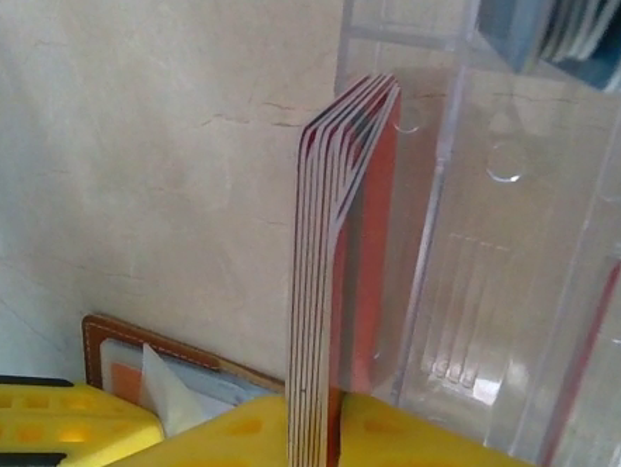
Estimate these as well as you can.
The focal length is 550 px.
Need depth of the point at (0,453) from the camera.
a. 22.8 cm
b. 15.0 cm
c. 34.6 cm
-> b
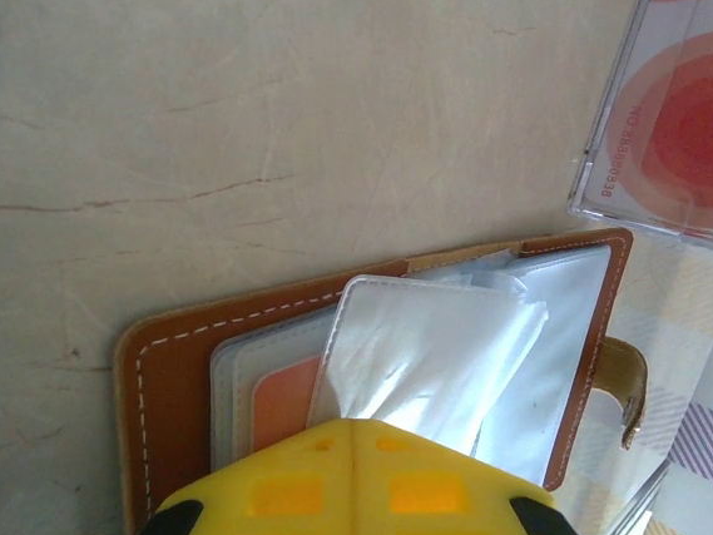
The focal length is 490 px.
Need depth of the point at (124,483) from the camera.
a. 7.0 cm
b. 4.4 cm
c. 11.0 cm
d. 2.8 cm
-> a
